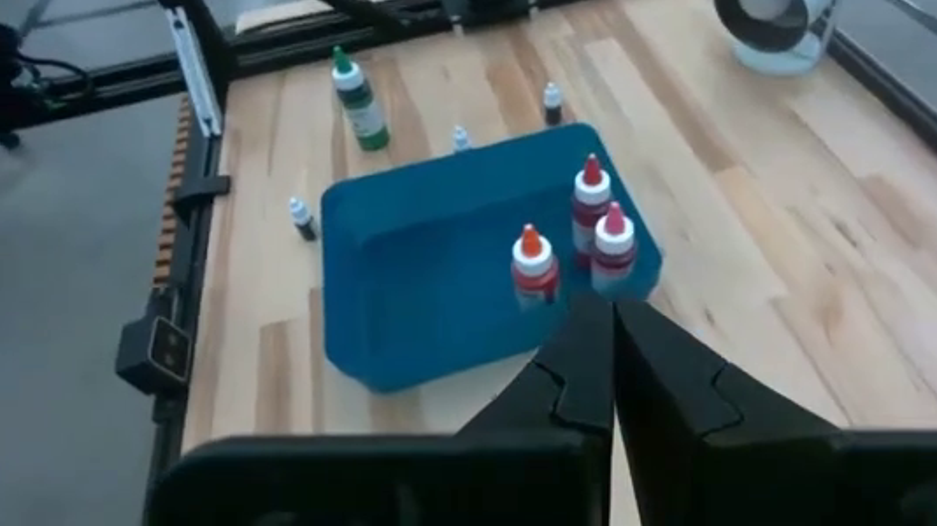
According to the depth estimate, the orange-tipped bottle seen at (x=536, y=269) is 40.1 cm from the camera.
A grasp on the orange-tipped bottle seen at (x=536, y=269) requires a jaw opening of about 3.3 cm.
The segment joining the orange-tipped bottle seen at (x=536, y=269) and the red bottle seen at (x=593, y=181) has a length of 8.5 cm.
